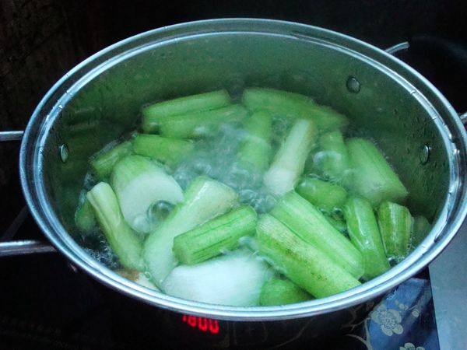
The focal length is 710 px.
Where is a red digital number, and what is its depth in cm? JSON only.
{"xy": [201, 323], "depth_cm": 38.7}
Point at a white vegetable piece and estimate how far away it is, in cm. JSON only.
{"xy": [184, 221], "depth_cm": 46.3}
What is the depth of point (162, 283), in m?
0.445
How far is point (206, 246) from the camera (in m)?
0.442
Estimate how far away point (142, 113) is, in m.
0.548
